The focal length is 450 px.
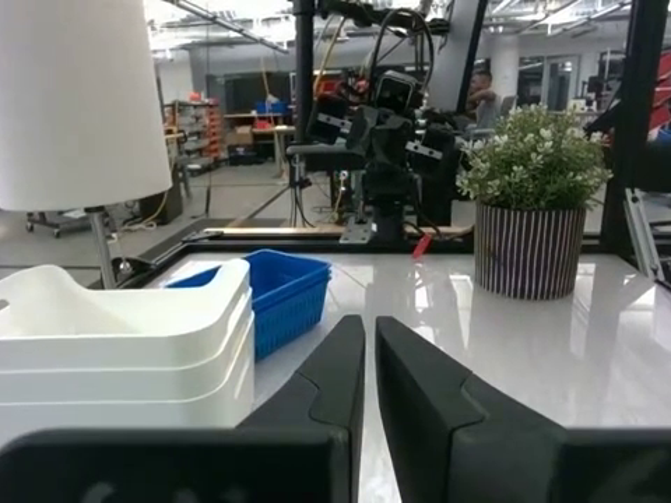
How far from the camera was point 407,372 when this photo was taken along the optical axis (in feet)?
0.250

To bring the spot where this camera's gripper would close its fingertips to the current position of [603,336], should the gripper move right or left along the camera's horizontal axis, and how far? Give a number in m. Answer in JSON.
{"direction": "right", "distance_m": 0.276}

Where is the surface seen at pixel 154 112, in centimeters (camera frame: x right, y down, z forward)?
(-17.7, -13.6, 43.9)

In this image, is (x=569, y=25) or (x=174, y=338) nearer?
(x=174, y=338)

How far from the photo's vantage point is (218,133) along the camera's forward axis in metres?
4.289

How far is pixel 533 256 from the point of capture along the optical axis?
22.24 inches

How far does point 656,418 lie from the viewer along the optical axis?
0.356 m

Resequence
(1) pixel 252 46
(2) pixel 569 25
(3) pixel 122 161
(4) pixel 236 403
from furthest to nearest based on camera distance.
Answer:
(1) pixel 252 46
(2) pixel 569 25
(3) pixel 122 161
(4) pixel 236 403

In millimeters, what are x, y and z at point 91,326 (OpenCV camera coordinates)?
(-222, 68, 405)

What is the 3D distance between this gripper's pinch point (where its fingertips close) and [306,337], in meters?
0.407

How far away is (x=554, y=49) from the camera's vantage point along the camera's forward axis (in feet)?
11.684

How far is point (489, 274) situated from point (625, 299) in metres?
0.159

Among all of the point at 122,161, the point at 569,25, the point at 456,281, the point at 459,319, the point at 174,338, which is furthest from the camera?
the point at 569,25

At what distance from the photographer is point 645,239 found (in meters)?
0.622

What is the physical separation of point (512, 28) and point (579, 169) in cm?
372.6

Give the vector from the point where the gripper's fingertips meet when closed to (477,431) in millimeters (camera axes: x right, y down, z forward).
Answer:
(9, 2, -53)

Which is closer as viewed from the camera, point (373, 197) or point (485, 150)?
point (485, 150)

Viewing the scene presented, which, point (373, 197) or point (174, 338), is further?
point (373, 197)

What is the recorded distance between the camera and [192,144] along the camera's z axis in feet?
13.805

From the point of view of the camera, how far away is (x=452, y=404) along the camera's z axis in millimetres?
64

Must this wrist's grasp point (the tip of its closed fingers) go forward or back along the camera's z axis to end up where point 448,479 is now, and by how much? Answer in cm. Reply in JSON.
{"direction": "back", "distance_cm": 5.1}

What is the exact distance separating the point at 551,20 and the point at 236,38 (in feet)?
8.626

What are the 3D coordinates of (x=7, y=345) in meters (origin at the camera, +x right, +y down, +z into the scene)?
(-0.197, 0.057, 0.266)

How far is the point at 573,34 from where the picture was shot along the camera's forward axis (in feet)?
11.385

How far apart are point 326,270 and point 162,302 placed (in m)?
0.182

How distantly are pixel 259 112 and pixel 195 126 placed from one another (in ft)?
1.996

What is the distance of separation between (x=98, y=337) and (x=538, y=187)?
0.486 metres
